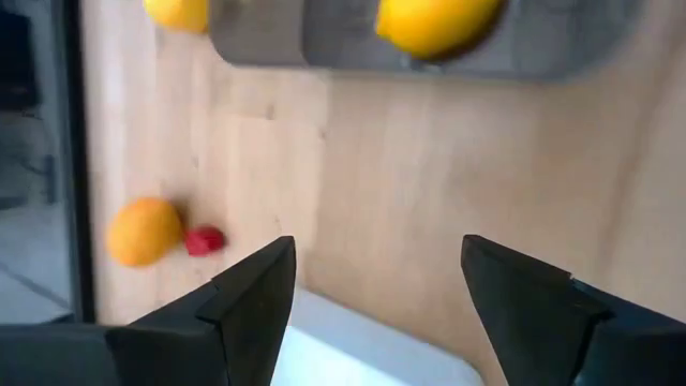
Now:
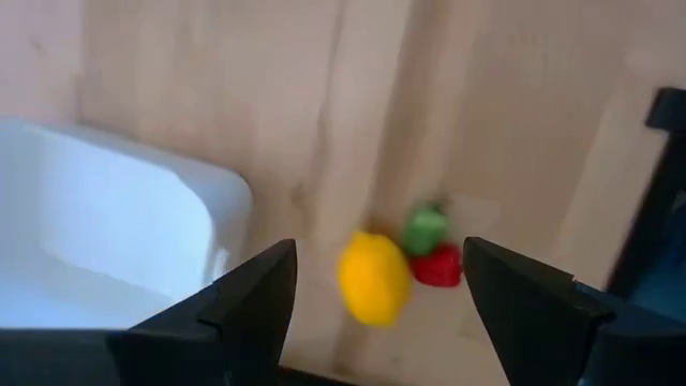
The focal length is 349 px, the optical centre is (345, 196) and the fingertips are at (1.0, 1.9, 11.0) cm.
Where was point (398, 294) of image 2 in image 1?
out of view
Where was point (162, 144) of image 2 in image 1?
[388, 319]
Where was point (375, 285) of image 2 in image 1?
out of view
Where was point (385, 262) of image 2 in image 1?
out of view
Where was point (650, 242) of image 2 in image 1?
out of view
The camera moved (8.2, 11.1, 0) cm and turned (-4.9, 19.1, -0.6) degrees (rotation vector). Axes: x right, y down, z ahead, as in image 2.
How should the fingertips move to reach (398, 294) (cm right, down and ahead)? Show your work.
In image 1: out of view, so can't triangulate
Estimated depth ≈ 23.2 cm
Right of the camera = (x - centre x) · depth / focal length = (398 - 345) · 23.2 / 349 = 3.5 cm
Down from the camera = (y - centre y) · depth / focal length = (294 - 196) · 23.2 / 349 = 6.5 cm
Offset = (right, down, depth) - fingertips = (3.5, 6.5, 23.2) - (1.0, 1.9, 11.0) = (2.5, 4.6, 12.2) cm
Between the fingers? no
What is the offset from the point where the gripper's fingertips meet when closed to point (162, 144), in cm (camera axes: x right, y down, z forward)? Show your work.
In image 1: (388, 319)
Lens distortion: small
With the camera's turn undone = (388, 319) rotated by (4.9, -19.1, 0.6) degrees = (270, 288)
Disparity in y = 288 - 144 = 144 px
Pixels from centre = 288 - 196 = 92 px
Depth = (focal length · move down - pixels from centre · move ahead) / disparity = (349 · 11.1 - 92 · 0) / 144 = (3873.9 - 0) / 144 = 3873.9 / 144 = 26.9 cm
Right of the camera ≈ -14.3 cm
Down from the camera ≈ -4.1 cm
Offset = (right, down, depth) - fingertips = (-14.3, -4.1, 26.9) - (1.0, 1.9, 11.0) = (-15.3, -6.0, 15.9) cm
Between the fingers? no
